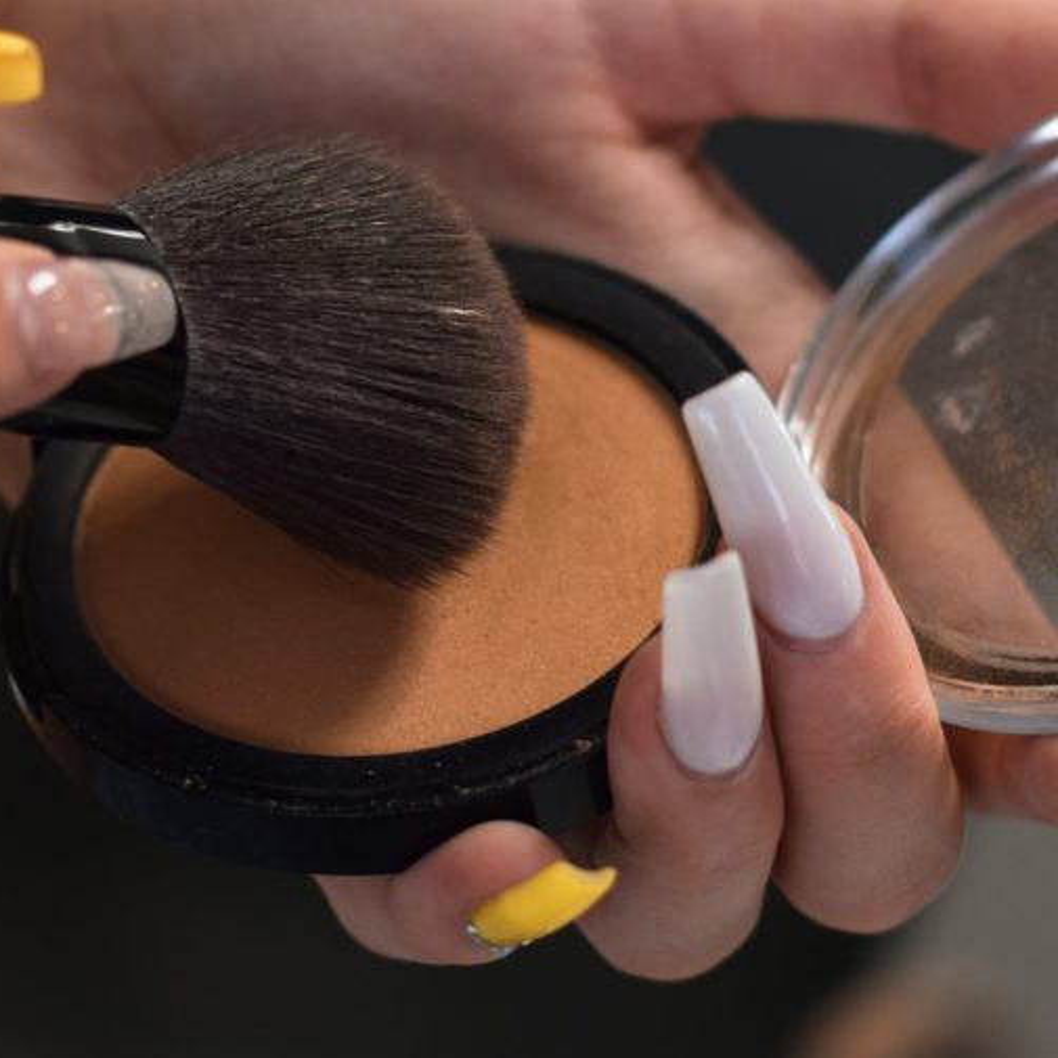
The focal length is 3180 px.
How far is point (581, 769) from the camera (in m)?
0.294
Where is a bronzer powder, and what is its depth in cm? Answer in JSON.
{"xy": [378, 635], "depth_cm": 31.2}
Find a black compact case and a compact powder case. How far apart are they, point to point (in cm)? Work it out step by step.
Black compact case: pixel (298, 784), depth ≈ 29.4 cm
Compact powder case: pixel (355, 658), depth ≈ 31.0 cm
Difference in the image plane ≈ 1.2 cm
Depth difference = 31.0 - 29.4 = 1.6 cm
Distance = √(difference in the image plane² + depth difference²) = √(1.2² + 1.6²) = 2.0 cm
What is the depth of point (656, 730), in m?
0.292
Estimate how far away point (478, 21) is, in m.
0.372
